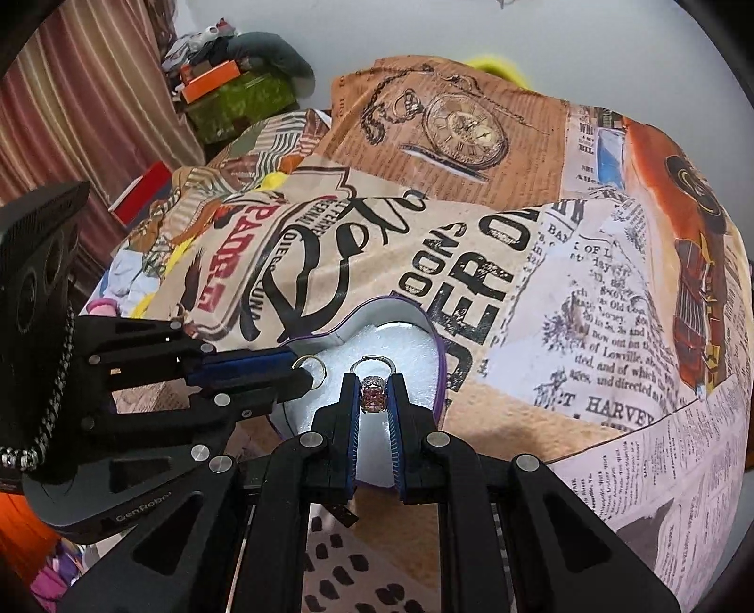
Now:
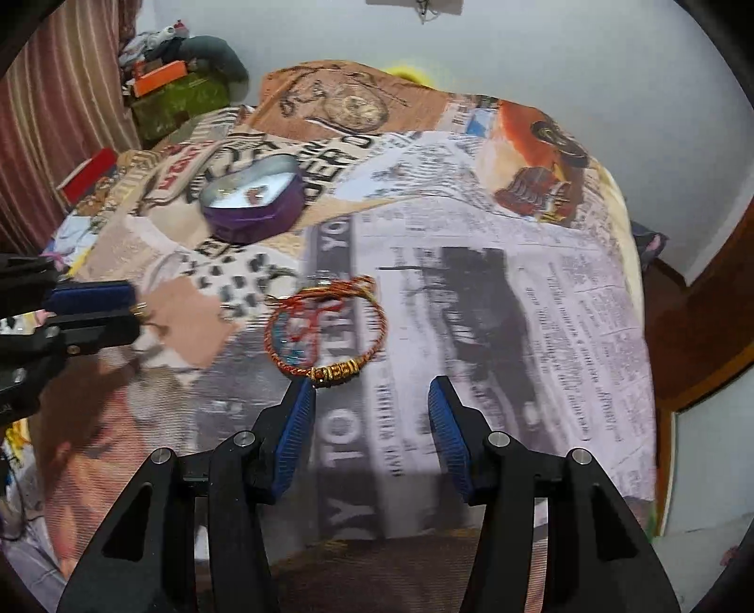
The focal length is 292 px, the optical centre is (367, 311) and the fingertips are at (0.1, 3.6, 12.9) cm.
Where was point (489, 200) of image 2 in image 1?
[674, 373]
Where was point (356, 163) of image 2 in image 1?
[514, 294]
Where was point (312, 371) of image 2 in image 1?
out of view
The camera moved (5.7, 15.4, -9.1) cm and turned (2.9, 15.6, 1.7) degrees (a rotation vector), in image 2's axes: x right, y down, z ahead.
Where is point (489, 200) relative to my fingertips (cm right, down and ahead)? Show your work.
Same point in image 1: (674, 373)
Lens distortion: too large to triangulate
Estimated depth ~ 24.6 cm
Right of the camera ~ 11.6 cm
Down from the camera ~ -10.6 cm
From the fingertips = (right, down, depth) - fingertips = (11.6, -10.6, 24.6) - (0.1, 3.6, 12.9) = (11.5, -14.2, 11.7) cm
Would closing now pinch that exact spot? no
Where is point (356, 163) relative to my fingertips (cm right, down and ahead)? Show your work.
Same point in image 1: (514, 294)
Lens distortion: too large to triangulate
Estimated depth ~ 28.5 cm
Right of the camera ~ -1.1 cm
Down from the camera ~ -15.9 cm
From the fingertips = (right, down, depth) - fingertips = (-1.1, -15.9, 28.5) - (0.1, 3.6, 12.9) = (-1.2, -19.5, 15.6) cm
Would closing now pinch that exact spot? no
